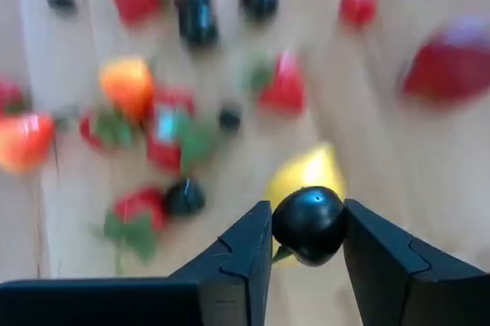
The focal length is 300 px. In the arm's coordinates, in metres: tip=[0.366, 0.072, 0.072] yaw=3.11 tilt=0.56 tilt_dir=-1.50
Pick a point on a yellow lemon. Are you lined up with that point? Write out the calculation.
Yellow lemon: pixel (306, 176)
Going straight down, the gripper lands at: (313, 217)
Offset right in the picture ≈ -0.002 m
Offset up in the picture ≈ 0.023 m
Picture right, in the arm's axes = (cos(yaw), sin(yaw)) = (cos(3.11), sin(3.11)) = (-1.000, 0.032)
Picture up, in the arm's axes = (-sin(yaw), cos(yaw)) = (-0.032, -1.000)
Move = offset right * picture right + offset up * picture up = -0.002 * (-1.000, 0.032) + 0.023 * (-0.032, -1.000) = (0.001, -0.023) m
Goal = tip + move = (0.366, 0.072) + (0.001, -0.023) = (0.367, 0.049) m
Distance to move = sqrt(0.001^2 + (-0.023)^2) = 0.023 m
Lined up (within 0.02 m)? 0.023 >= 0.02, so no
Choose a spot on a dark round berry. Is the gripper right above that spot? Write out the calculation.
Dark round berry: pixel (309, 223)
Going straight down, the gripper lands at: (313, 217)
Offset right in the picture ≈ -0.002 m
Offset up in the picture ≈ -0.002 m
Picture right, in the arm's axes = (cos(yaw), sin(yaw)) = (cos(3.11), sin(3.11)) = (-1.000, 0.032)
Picture up, in the arm's axes = (-sin(yaw), cos(yaw)) = (-0.032, -1.000)
Move = offset right * picture right + offset up * picture up = -0.002 * (-1.000, 0.032) + (-0.002) * (-0.032, -1.000) = (0.002, 0.002) m
Goal = tip + move = (0.366, 0.072) + (0.002, 0.002) = (0.368, 0.074) m
Distance to move = sqrt(0.002^2 + 0.002^2) = 0.003 m
Lined up (within 0.02 m)? 0.003 < 0.02, so yes
